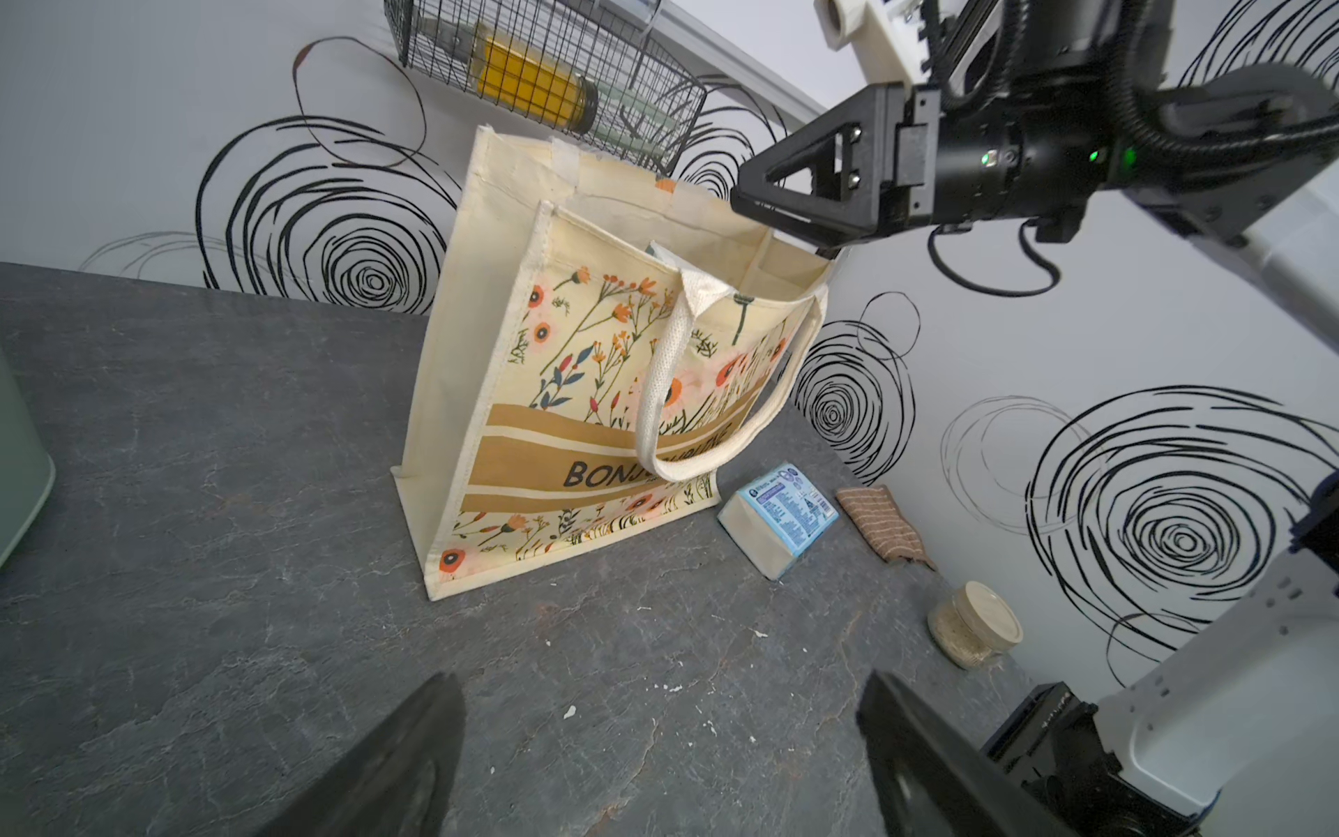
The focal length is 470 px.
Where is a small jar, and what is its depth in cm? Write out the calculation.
Position in the image: (973, 623)
Edges: (940, 649), (1006, 603)
Size in the image = sqrt((1006 - 940)^2 + (649 - 603)^2) = 80 px
Actual size: about 9.9 cm
Depth = focal length * actual size / size in the image = 470 * 9.9 / 80 = 58.2 cm
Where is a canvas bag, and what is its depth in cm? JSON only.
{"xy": [546, 466], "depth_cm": 34.6}
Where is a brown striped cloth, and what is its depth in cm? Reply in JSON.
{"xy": [895, 538], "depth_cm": 71.3}
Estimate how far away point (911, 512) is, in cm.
82.8
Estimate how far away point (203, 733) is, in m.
0.27
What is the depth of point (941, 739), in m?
0.07
